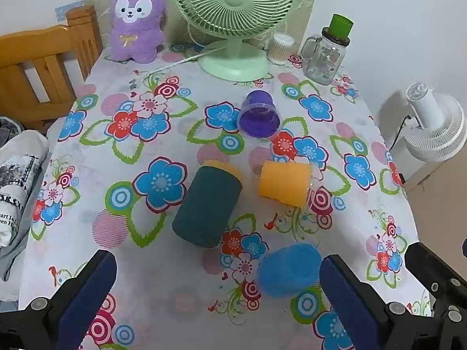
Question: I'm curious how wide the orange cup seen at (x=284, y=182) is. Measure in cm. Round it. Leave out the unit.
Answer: 7

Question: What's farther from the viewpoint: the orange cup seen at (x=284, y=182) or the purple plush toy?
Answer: purple plush toy

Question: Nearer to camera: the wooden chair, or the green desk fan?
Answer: green desk fan

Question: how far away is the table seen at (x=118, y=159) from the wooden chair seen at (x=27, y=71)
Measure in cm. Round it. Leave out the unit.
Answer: 60

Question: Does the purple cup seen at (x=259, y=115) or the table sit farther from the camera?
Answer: purple cup

